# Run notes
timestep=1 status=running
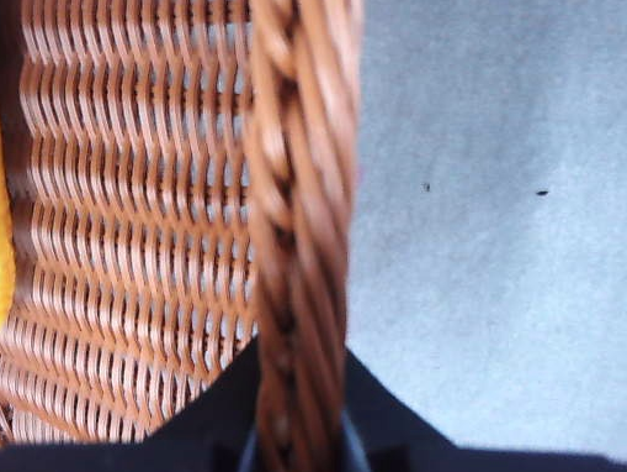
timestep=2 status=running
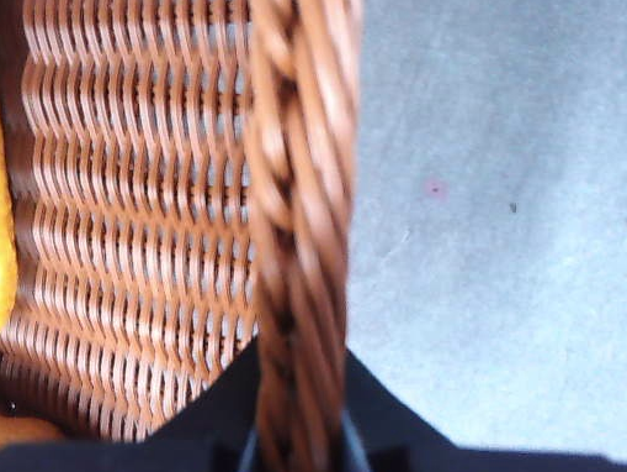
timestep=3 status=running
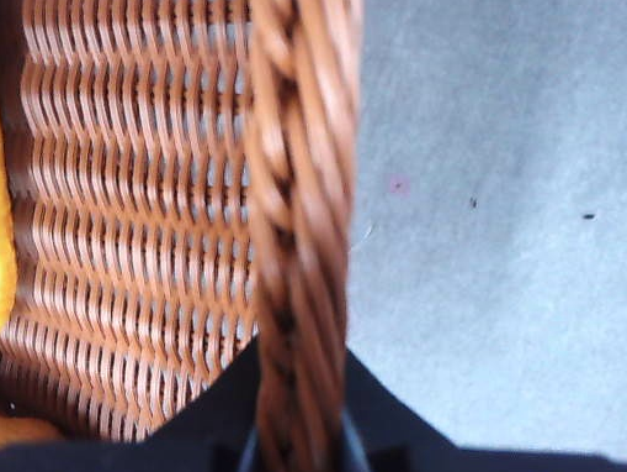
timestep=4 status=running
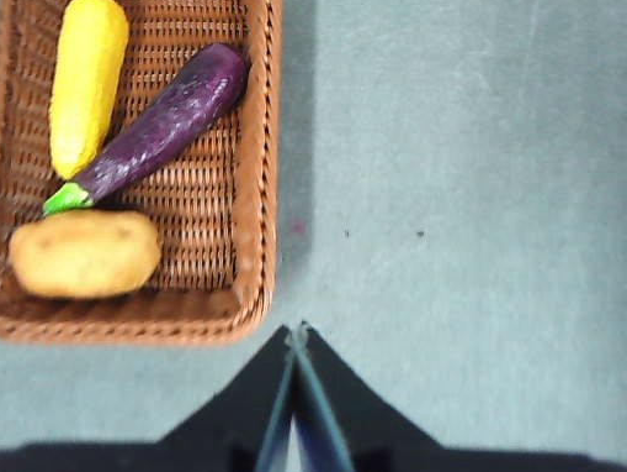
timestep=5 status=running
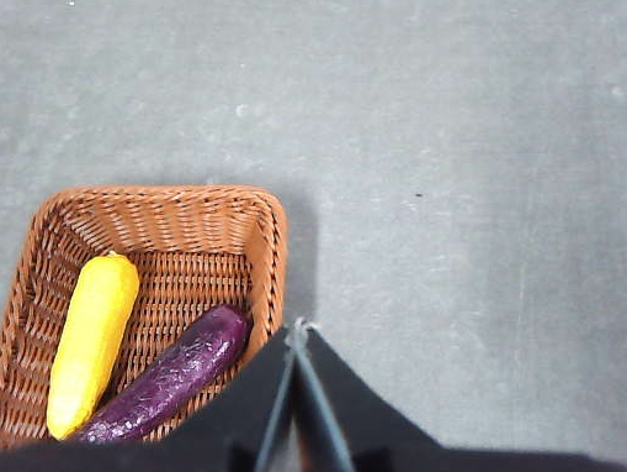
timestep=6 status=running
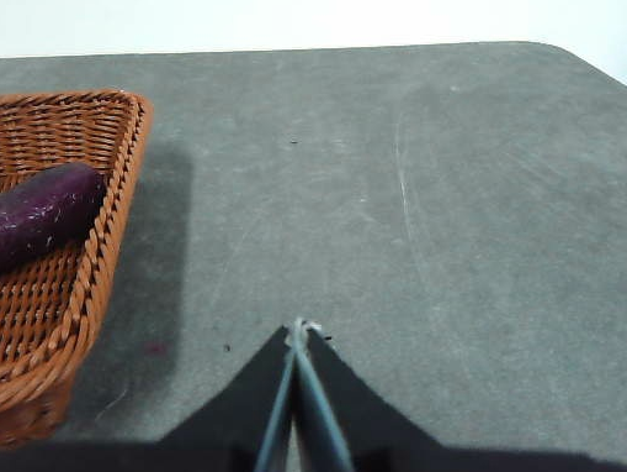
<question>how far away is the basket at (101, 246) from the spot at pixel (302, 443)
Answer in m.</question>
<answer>Between the spot at pixel (302, 443) and the basket at (101, 246), the distance is 0.171 m.</answer>
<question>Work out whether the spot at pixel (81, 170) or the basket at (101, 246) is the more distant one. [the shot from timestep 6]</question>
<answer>Of the two, the spot at pixel (81, 170) and the basket at (101, 246), the farther is the spot at pixel (81, 170).</answer>
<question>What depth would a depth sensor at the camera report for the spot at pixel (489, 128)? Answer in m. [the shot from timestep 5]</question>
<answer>The spot at pixel (489, 128) sits 0.515 m from the camera.</answer>
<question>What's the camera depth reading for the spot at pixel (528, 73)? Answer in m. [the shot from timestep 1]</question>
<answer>The estimated depth of the spot at pixel (528, 73) from the camera is 0.265 m.</answer>
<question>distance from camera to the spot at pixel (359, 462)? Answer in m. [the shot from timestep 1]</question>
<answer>The distance from the camera to the spot at pixel (359, 462) is 0.074 m.</answer>
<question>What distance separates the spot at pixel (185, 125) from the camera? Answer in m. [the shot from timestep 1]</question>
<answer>From where the picture was taken, the spot at pixel (185, 125) is about 0.175 m away.</answer>
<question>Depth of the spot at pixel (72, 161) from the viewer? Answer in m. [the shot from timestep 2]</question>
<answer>The camera sees the spot at pixel (72, 161) at a depth of 0.196 m.</answer>
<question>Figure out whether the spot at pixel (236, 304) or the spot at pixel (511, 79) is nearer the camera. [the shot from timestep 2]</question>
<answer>When the spot at pixel (511, 79) and the spot at pixel (236, 304) are compared by distance to the camera, the closer is the spot at pixel (236, 304).</answer>
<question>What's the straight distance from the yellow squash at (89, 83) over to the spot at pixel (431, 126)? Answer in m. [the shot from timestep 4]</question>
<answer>The real-world distance between the yellow squash at (89, 83) and the spot at pixel (431, 126) is approximately 0.245 m.</answer>
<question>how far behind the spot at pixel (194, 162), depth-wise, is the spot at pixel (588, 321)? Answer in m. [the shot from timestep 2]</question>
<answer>The front-to-back separation from the spot at pixel (194, 162) back to the spot at pixel (588, 321) is 0.103 m.</answer>
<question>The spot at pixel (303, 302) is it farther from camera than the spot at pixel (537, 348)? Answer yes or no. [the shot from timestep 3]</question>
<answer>no</answer>
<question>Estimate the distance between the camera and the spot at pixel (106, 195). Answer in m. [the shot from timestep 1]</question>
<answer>The camera sees the spot at pixel (106, 195) at a depth of 0.192 m.</answer>
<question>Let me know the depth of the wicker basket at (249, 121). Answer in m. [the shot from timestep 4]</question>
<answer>As far as I can tell, the wicker basket at (249, 121) is 0.378 m from the camera.</answer>
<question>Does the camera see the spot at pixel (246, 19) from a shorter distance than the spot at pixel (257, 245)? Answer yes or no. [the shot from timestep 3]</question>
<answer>no</answer>
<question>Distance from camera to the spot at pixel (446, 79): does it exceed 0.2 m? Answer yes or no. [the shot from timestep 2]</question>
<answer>yes</answer>
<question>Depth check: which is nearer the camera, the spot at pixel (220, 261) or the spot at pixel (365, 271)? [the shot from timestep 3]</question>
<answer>For the spot at pixel (220, 261) versus the spot at pixel (365, 271), closer to the camera is the spot at pixel (220, 261).</answer>
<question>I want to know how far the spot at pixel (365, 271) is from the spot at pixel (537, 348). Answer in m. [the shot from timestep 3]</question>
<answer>The distance from the spot at pixel (365, 271) to the spot at pixel (537, 348) is 0.097 m.</answer>
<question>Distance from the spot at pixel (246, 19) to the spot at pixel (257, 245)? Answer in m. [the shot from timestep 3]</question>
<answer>Measured point to point, the spot at pixel (257, 245) and the spot at pixel (246, 19) are 0.101 m apart.</answer>
